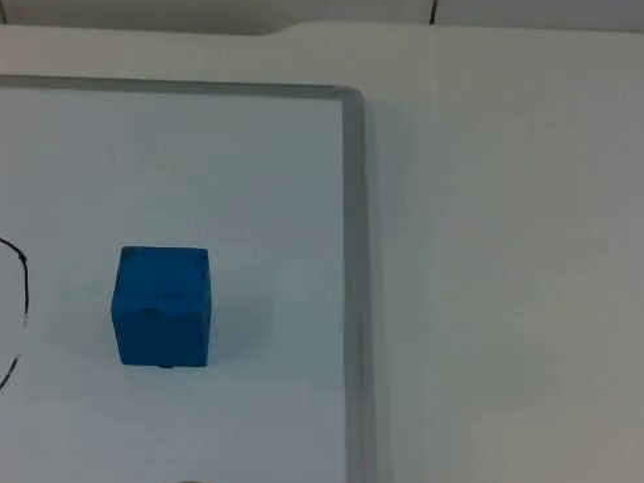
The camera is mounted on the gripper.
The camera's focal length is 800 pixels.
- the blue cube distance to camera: 42 centimetres
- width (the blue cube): 5 centimetres
